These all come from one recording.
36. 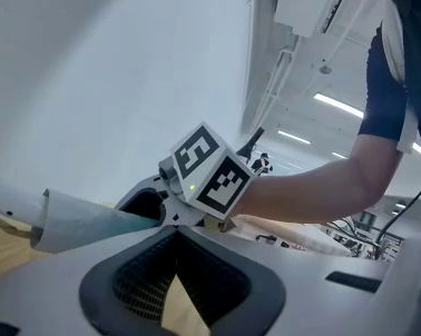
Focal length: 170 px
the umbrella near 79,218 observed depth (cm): 12
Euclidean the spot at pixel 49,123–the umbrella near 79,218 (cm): 15
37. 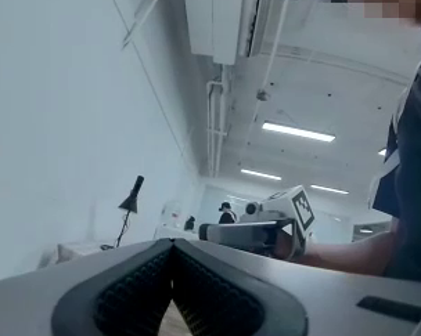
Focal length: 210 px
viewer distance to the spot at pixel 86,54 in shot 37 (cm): 87
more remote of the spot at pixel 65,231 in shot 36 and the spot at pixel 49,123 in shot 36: spot at pixel 49,123 in shot 36
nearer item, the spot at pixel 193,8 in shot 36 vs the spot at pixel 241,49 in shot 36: spot at pixel 193,8 in shot 36
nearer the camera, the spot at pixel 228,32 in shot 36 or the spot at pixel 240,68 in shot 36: spot at pixel 228,32 in shot 36
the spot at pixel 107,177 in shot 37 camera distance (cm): 144
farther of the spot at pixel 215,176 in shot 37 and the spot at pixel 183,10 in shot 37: spot at pixel 215,176 in shot 37
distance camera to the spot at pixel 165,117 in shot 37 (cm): 239
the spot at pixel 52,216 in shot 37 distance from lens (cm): 94
